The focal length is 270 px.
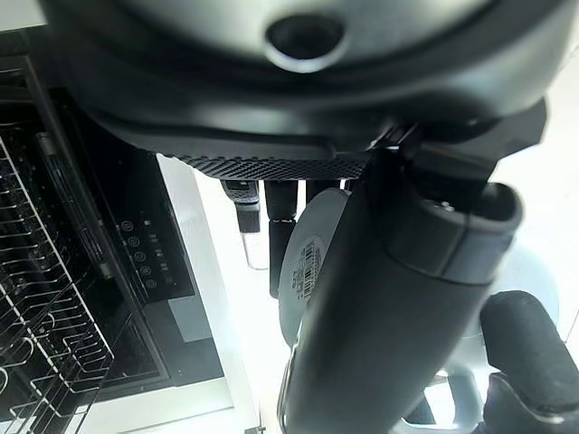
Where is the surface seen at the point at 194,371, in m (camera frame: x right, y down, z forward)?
(-0.200, 0.263, 0.503)

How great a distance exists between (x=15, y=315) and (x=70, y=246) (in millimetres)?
150

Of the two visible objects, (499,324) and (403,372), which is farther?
(499,324)

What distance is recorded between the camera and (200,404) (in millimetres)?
535

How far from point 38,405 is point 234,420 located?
335 millimetres

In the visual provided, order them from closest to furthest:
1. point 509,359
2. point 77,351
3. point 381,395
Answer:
point 381,395 < point 509,359 < point 77,351

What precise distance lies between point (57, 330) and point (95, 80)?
0.570 metres

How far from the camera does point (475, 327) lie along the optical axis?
9.8cm

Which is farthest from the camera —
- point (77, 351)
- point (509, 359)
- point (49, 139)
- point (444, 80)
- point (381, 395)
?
point (77, 351)

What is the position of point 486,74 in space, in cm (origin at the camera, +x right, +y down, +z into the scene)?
(2.9, -2.4, 4.3)

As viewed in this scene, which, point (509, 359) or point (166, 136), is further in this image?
point (509, 359)

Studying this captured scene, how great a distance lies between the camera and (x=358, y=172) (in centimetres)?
10.2

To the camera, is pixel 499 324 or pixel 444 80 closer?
pixel 444 80

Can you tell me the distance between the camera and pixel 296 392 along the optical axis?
0.082 metres

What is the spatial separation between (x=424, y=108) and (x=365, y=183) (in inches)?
0.78

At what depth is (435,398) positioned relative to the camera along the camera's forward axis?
101mm

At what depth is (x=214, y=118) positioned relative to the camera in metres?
0.050

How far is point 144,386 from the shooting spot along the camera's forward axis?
50.5cm

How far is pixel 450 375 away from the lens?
0.101m

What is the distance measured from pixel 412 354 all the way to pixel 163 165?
36.1 centimetres

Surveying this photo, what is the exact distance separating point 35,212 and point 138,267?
154 millimetres

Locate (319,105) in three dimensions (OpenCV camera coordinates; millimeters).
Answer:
(3, -22, 48)

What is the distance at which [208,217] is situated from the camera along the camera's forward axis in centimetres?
37.1
